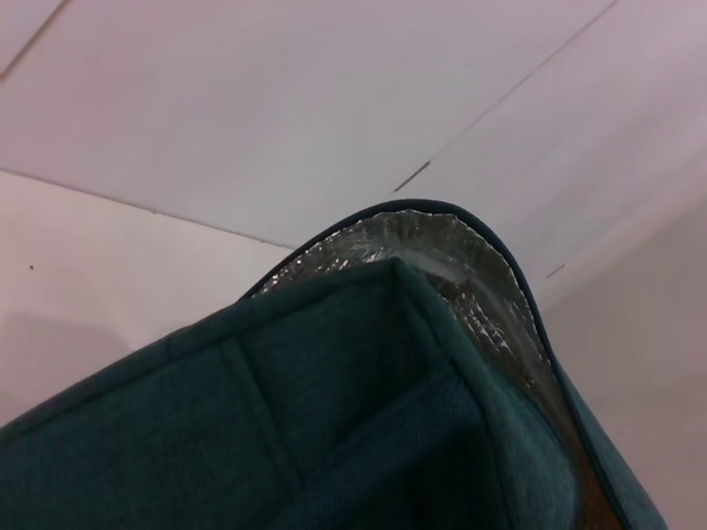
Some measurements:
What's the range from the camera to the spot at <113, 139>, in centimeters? 39.5 cm
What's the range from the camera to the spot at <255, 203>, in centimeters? 53.2 cm
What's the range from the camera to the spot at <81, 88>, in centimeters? 35.2 cm
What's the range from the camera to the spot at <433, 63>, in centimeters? 49.4 cm
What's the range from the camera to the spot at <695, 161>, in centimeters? 112.3 cm
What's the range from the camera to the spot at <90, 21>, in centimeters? 32.2 cm
